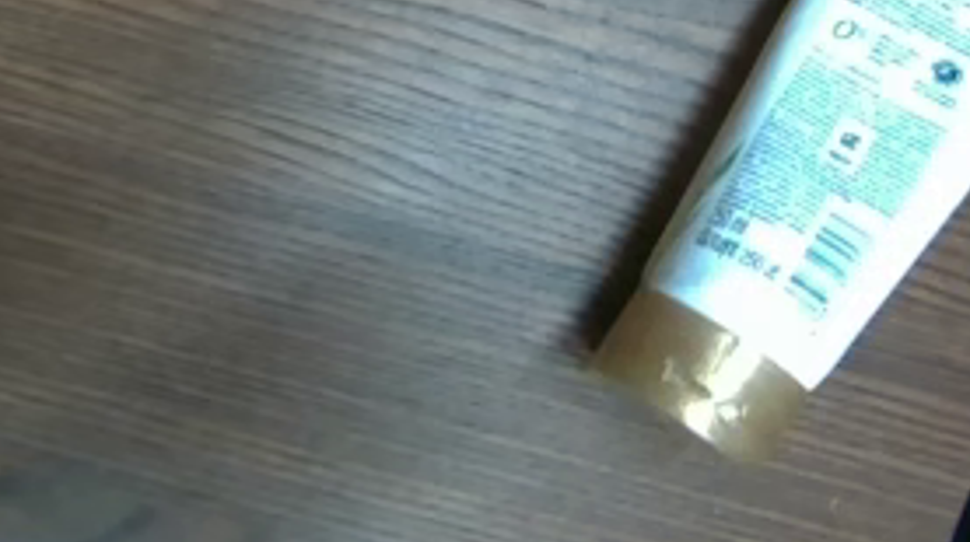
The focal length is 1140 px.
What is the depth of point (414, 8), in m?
0.31
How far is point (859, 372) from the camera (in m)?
0.32
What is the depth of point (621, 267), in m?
0.31
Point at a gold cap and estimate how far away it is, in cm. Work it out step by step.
Position in the image: (698, 372)
Opposite edges: (619, 322), (786, 431)
Apparent size = √((786 - 619)² + (431 - 322)²) = 199 px
Actual size ≈ 4.7 cm
Distance = focal length × actual size / apparent size = 1140 × 4.7 / 199 = 26.9 cm
